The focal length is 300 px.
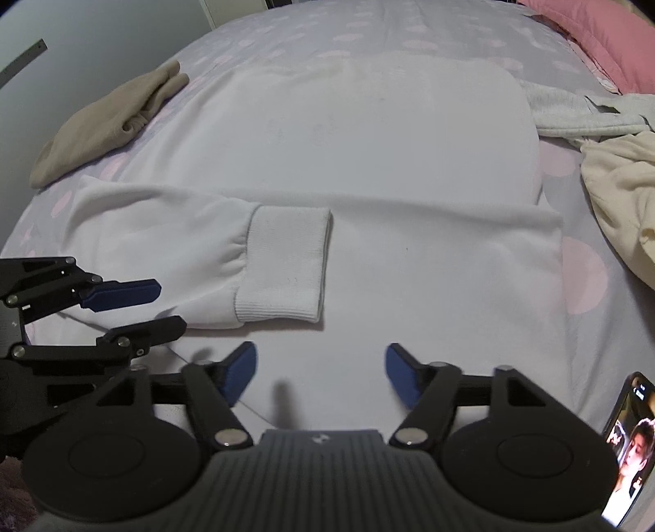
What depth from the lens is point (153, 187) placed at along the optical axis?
0.31 meters

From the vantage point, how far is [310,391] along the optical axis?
0.621 ft

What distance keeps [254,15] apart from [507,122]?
4.726 ft

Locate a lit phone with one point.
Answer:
(626,450)

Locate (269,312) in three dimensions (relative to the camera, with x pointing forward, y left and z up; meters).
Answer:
(0.222, 0.036, -0.030)

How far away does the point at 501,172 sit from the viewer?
0.814 feet

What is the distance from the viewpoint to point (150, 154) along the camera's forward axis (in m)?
0.39

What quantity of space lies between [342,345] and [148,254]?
0.737 ft

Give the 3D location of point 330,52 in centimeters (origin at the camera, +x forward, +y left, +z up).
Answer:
(50.9, -2.6, 45.5)

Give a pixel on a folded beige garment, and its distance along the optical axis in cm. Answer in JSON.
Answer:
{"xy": [110, 122], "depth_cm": 47.5}

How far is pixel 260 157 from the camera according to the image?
337mm

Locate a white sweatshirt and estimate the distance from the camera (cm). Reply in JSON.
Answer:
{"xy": [368, 135], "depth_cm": 31.8}

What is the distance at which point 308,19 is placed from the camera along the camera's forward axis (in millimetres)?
743

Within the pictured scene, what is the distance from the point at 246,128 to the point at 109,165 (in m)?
0.32

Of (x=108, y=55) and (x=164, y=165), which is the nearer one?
(x=164, y=165)

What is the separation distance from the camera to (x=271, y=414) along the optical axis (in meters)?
0.19

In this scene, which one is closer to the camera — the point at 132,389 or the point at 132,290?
the point at 132,389

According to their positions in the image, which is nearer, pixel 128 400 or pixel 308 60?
pixel 128 400

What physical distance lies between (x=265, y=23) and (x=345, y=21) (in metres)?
0.41

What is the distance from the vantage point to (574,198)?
21.9 cm
